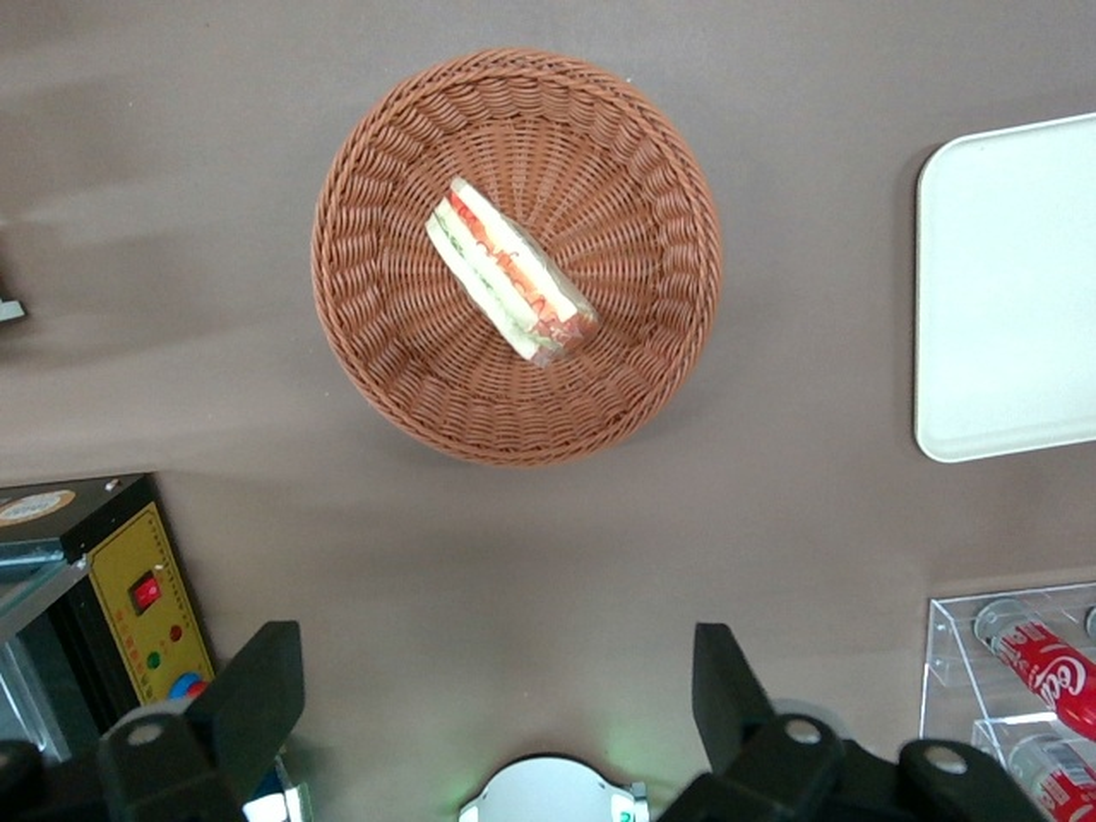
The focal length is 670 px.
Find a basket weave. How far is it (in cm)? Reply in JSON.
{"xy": [569, 149], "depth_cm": 48.5}
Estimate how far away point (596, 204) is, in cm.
49.8
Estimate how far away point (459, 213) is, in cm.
46.7
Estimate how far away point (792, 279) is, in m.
0.531
